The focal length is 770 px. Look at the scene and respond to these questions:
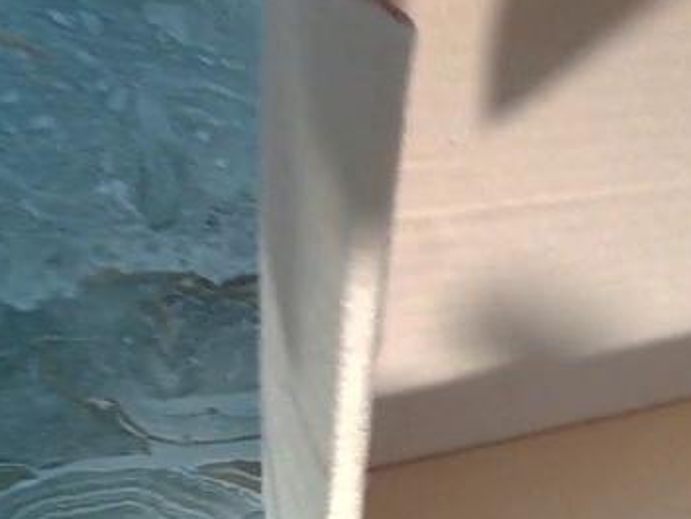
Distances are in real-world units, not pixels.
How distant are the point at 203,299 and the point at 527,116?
7.3 cm

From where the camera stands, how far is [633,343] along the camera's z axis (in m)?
0.16

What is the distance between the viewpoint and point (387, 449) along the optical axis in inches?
6.01

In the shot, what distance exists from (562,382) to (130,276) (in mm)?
91

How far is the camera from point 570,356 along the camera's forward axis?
157mm

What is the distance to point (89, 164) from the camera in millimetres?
155

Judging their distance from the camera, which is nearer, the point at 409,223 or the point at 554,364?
the point at 409,223

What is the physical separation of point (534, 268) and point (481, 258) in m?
0.01

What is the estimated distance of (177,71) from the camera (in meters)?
0.17

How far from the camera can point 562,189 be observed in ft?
0.45

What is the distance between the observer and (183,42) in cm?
16.7

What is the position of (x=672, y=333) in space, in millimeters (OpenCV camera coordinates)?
(70, 16, 164)

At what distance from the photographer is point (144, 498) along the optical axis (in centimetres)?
14.6

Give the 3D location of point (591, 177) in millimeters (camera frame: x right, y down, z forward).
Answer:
(44, -14, 138)

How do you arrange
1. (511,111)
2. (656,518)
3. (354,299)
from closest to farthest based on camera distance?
1. (354,299)
2. (511,111)
3. (656,518)

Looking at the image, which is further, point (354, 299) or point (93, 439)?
point (93, 439)

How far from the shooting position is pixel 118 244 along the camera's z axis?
0.15 m

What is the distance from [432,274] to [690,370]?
73 mm

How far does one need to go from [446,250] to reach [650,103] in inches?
1.69

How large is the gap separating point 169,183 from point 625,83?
89 mm

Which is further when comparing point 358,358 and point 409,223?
point 409,223

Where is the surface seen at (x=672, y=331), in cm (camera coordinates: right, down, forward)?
(7.0, 1.5, 16.4)

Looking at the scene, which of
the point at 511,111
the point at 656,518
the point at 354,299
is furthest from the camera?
the point at 656,518
